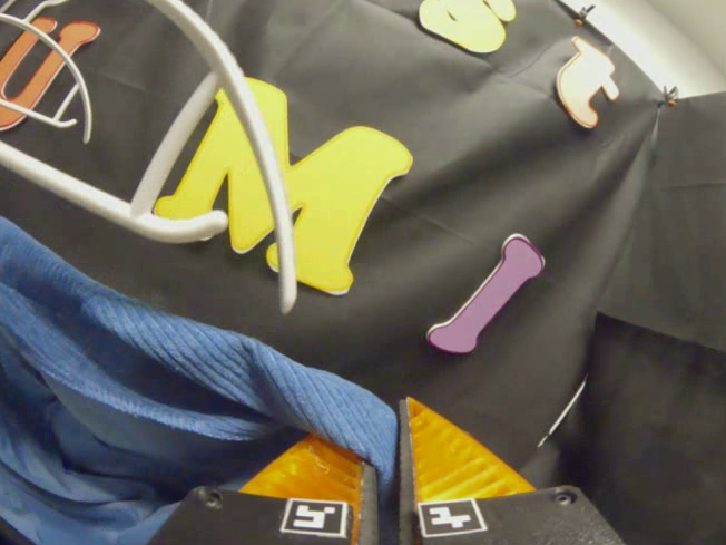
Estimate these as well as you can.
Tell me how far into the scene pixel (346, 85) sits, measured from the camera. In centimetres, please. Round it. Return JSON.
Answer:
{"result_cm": 52}
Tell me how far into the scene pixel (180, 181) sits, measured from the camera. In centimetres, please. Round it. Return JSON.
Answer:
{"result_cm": 52}
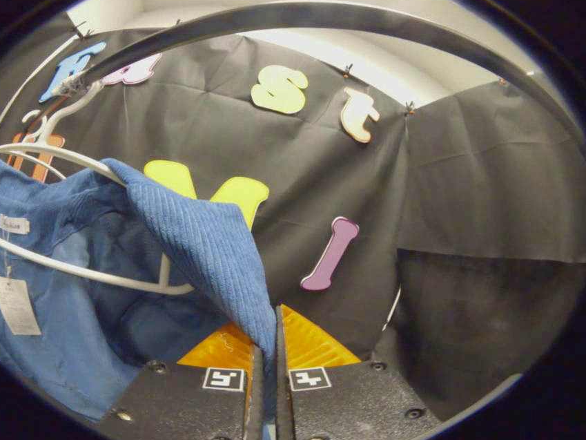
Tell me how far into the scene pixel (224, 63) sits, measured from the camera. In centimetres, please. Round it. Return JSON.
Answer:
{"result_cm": 59}
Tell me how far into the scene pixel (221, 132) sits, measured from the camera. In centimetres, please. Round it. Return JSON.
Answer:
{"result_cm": 58}
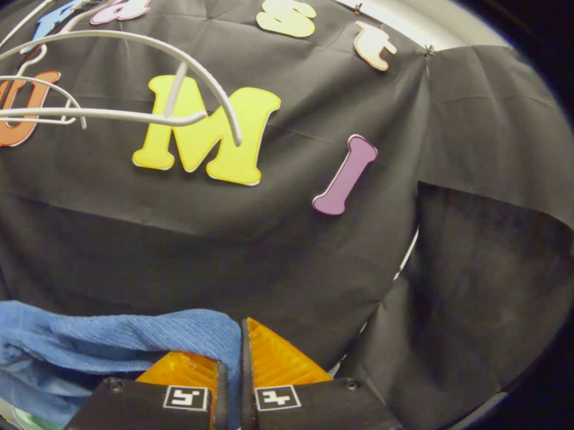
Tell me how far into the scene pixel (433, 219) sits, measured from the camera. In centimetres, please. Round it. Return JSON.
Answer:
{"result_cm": 75}
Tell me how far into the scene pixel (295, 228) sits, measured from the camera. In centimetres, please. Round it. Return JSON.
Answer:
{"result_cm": 71}
